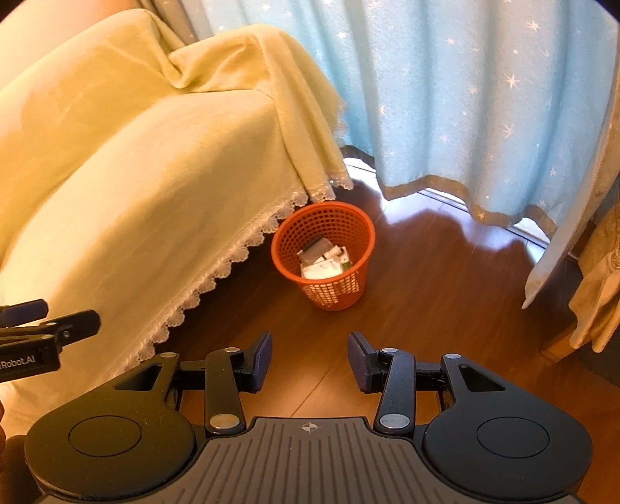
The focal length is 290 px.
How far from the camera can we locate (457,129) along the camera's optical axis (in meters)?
0.57

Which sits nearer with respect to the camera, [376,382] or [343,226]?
[376,382]

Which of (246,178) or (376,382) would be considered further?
(246,178)

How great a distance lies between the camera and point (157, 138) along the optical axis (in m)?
0.57

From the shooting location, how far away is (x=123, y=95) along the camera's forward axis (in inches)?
29.88

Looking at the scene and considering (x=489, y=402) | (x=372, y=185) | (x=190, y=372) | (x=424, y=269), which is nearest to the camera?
(x=489, y=402)

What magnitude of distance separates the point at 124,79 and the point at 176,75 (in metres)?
0.25

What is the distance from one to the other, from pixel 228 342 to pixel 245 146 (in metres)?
0.46

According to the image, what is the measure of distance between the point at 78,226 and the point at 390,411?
0.64m

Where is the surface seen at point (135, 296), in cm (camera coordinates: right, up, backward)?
(-33.1, -6.5, -48.6)

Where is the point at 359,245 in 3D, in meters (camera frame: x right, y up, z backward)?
(0.138, 0.044, -0.633)

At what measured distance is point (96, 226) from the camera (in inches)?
16.86

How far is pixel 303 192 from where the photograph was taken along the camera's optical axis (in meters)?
0.70

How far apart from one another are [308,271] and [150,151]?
0.47m

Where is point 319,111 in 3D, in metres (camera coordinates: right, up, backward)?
(0.050, 0.384, -0.617)

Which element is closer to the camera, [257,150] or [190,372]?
[190,372]

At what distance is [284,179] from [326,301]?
1.023ft

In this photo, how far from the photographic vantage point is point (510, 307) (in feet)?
1.74

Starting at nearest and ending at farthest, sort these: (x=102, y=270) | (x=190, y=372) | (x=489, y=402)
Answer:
(x=489, y=402)
(x=190, y=372)
(x=102, y=270)

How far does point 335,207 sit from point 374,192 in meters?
0.30

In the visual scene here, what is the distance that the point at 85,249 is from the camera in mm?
394

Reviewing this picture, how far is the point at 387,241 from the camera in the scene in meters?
0.73

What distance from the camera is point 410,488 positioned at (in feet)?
0.11
